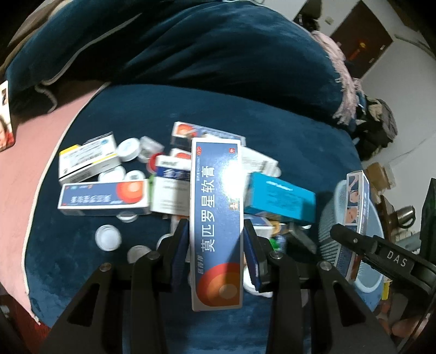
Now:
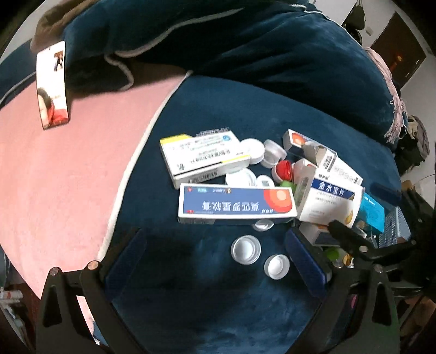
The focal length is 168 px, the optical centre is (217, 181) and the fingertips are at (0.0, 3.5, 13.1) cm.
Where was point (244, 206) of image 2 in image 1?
[98, 198]
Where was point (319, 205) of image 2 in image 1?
[169, 193]
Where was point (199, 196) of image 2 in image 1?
[71, 192]
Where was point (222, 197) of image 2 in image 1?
[85, 191]
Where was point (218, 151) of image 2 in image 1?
[93, 154]
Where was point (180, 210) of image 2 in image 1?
[59, 203]
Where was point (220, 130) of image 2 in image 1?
[103, 135]
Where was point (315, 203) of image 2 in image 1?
[165, 192]
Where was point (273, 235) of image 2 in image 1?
[140, 225]
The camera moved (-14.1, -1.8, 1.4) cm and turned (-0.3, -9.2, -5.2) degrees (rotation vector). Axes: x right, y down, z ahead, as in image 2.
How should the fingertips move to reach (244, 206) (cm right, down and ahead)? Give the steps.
In image 1: (98, 198)
Lens distortion: too large to triangulate
Depth ≈ 16.8 cm
Right of the camera = (x − centre x) × depth / focal length = (244 − 217) × 16.8 / 168 = 2.7 cm
Down from the camera = (y − centre y) × depth / focal length = (206 − 181) × 16.8 / 168 = 2.5 cm
Offset = (right, down, depth) − fingertips = (2.7, 2.5, 16.8) − (0.0, 3.5, 13.1) = (2.7, -1.0, 3.7) cm
Between the fingers? no
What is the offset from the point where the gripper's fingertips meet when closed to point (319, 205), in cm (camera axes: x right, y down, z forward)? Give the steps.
In image 1: (169, 193)
Lens distortion: too large to triangulate
Depth ≈ 16.8 cm
Right of the camera ≈ 11.9 cm
Down from the camera ≈ 2.7 cm
Offset = (right, down, depth) − fingertips = (11.9, 2.7, 16.8) − (0.0, 3.5, 13.1) = (11.9, -0.8, 3.7) cm
Between the fingers? no
